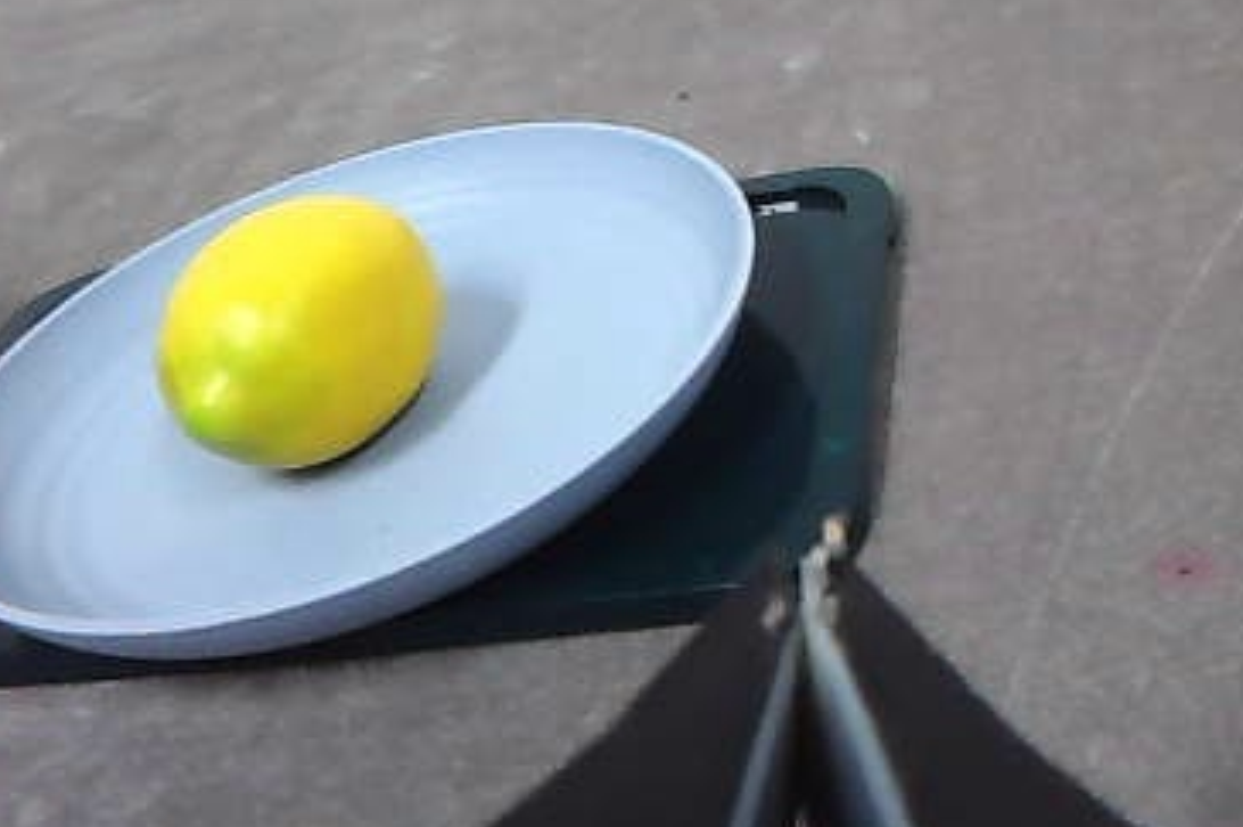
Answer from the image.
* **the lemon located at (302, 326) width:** 0.060 meters
